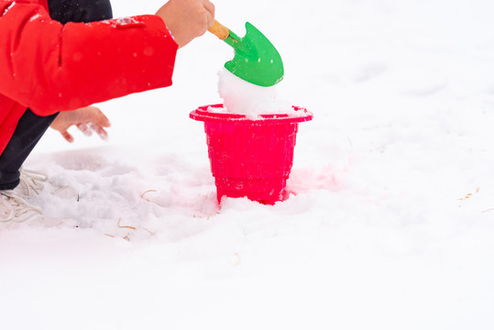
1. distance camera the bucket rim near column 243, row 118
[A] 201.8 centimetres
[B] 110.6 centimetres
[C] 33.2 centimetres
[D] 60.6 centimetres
[B] 110.6 centimetres
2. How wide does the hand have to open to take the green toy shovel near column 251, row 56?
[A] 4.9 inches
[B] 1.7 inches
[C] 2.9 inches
[C] 2.9 inches
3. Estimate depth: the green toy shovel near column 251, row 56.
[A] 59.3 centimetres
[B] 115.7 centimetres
[B] 115.7 centimetres
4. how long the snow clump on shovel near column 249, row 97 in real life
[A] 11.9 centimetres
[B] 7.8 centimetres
[A] 11.9 centimetres
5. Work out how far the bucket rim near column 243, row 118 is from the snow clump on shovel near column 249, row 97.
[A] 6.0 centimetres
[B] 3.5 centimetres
[A] 6.0 centimetres
